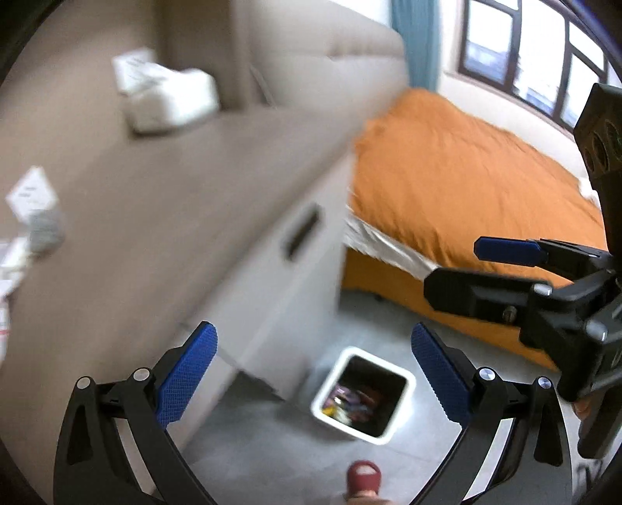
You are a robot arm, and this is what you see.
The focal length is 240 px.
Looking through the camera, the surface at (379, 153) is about 0.74 m away.
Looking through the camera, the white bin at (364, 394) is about 0.70 m away.
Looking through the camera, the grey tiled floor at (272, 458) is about 0.61 m away.
